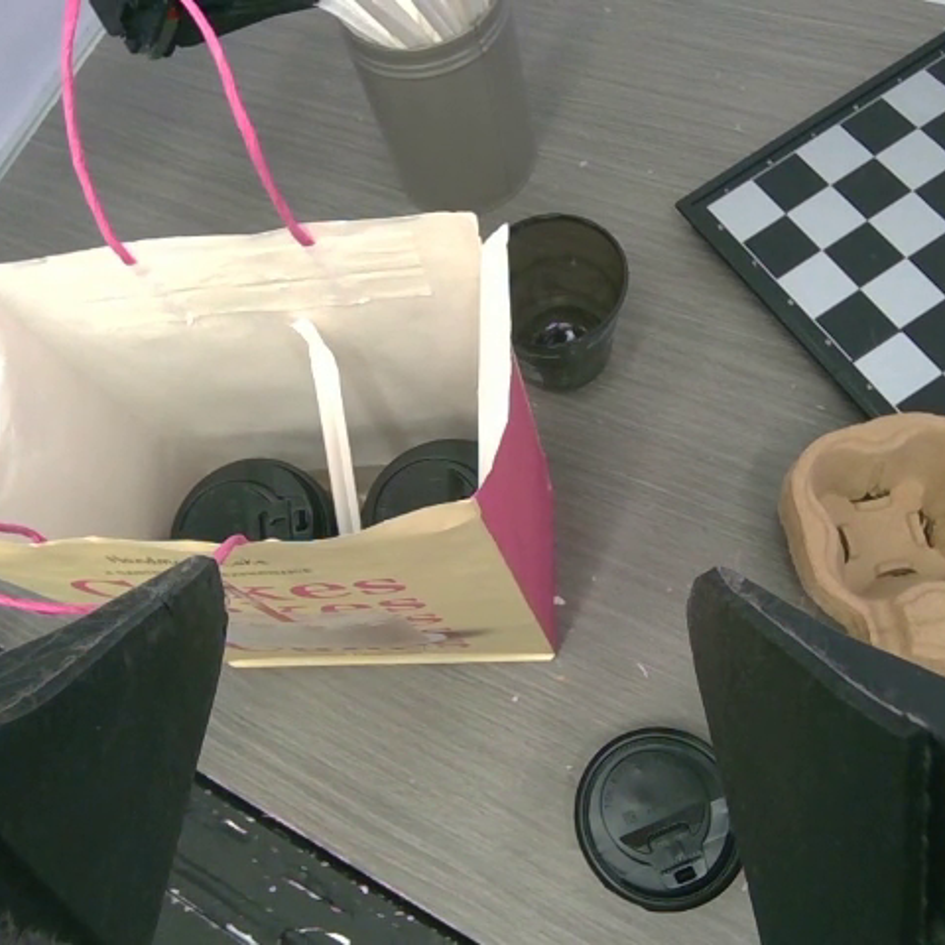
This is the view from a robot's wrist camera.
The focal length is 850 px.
With 0.1 metres more along my pointing direction, would I still be short of the lid at (652, 825)? (yes/no)
Answer:
No.
Please estimate the fingertips' distance from the black cup at (566, 254). Give it in metres. Number only.
Answer:
0.406
